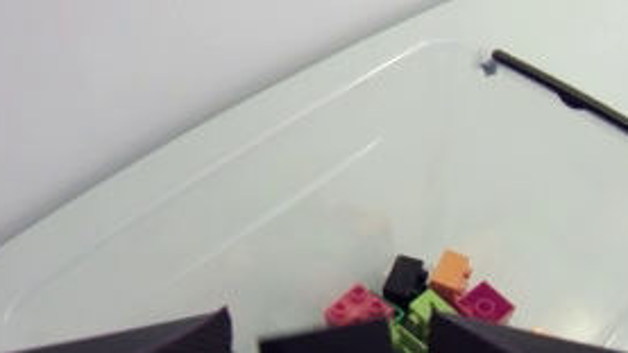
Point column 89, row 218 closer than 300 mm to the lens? No.
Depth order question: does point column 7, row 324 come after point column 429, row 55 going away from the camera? No.
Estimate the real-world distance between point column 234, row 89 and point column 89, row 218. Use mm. 211 mm.
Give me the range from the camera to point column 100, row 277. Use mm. 202 mm.
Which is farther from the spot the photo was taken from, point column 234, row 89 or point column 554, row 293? Point column 234, row 89.
